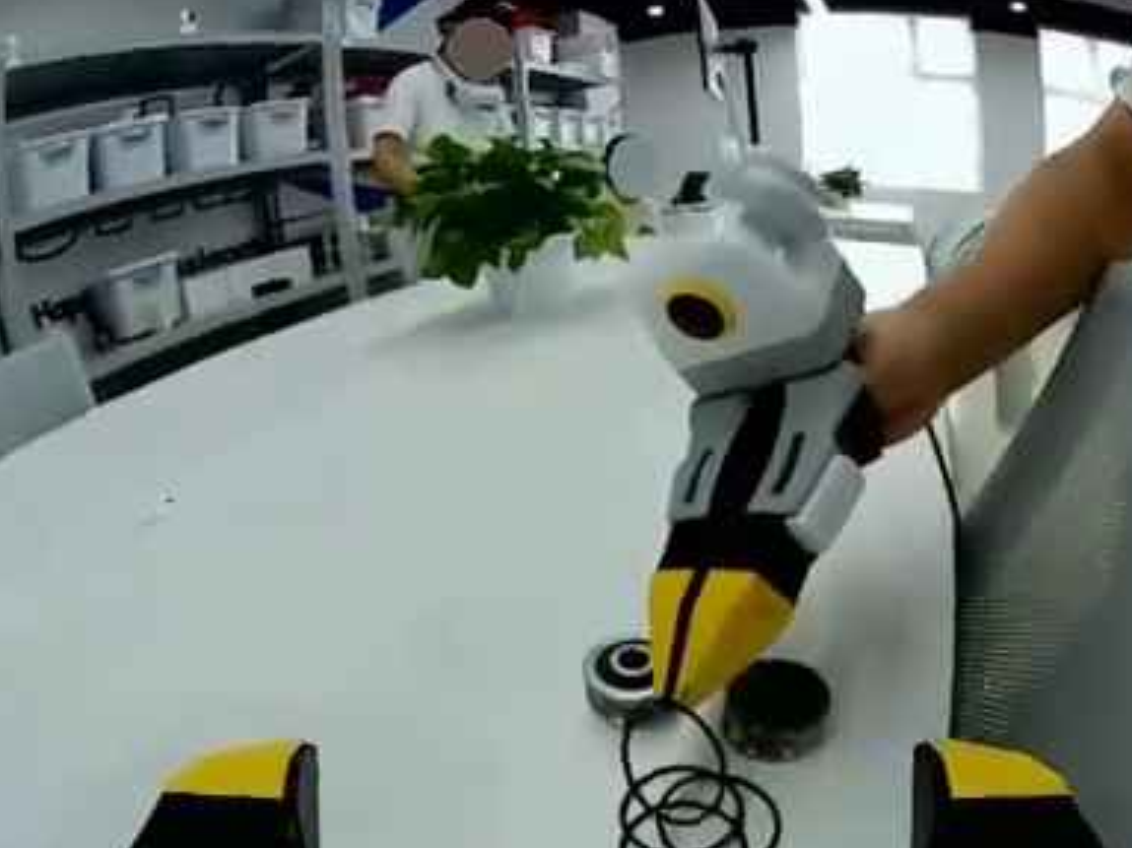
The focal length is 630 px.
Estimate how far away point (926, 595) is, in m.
0.30
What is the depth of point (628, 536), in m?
0.37
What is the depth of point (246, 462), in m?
0.51
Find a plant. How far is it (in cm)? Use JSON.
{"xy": [486, 205], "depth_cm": 81.8}
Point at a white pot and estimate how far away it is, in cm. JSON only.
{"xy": [539, 285], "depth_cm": 89.9}
